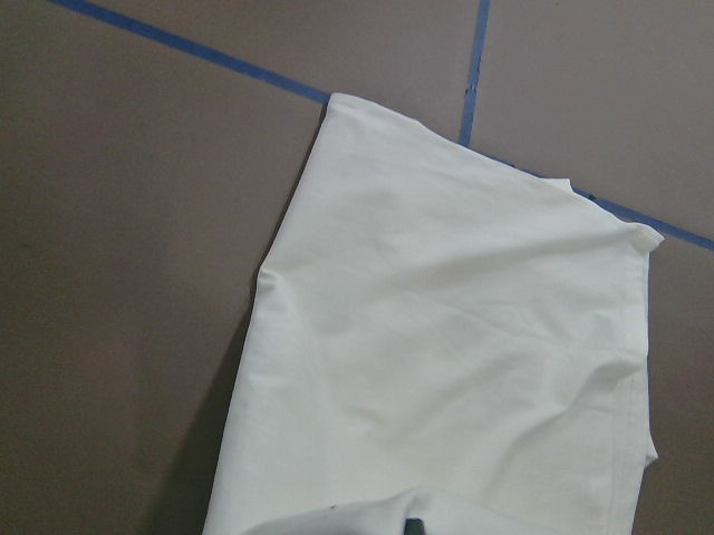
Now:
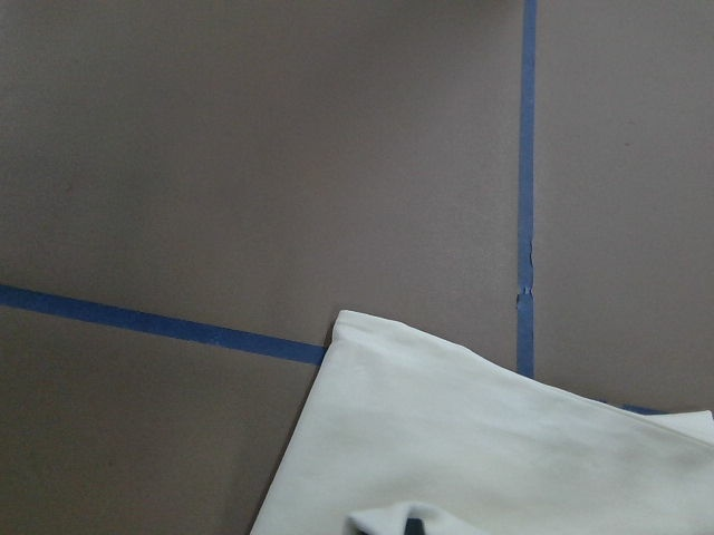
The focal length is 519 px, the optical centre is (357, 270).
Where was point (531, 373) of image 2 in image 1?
[458, 145]
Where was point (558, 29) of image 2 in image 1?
out of view
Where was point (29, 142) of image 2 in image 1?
out of view
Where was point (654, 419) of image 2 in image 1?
[533, 177]
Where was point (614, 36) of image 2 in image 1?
out of view
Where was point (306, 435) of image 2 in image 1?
[314, 163]
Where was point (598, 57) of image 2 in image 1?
out of view
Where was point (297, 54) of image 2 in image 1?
out of view
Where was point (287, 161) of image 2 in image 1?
out of view
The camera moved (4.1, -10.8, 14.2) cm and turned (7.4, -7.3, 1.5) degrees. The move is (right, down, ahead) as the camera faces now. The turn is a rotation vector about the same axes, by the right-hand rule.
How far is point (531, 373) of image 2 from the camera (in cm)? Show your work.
Match in image 1: (458, 145)
Lens distortion: small
Corrected for the turn = (458, 145) rotated by (-7.4, 7.3, -1.5) degrees = (523, 208)
Disparity in y = 208 - 373 = -165 px
Pixels from centre = 208 - 270 = -62 px
Depth = (focal length * move down - pixels from centre * move ahead) / disparity = (519 * (-10.8) - (-62) * 14.2) / (-165) = (-5605.2 - (-880.4)) / (-165) = -4724.8 / (-165) = 28.6 cm
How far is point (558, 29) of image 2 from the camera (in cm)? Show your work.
Match in image 1: out of view, so can't triangulate
Depth by eye: about 39.1 cm
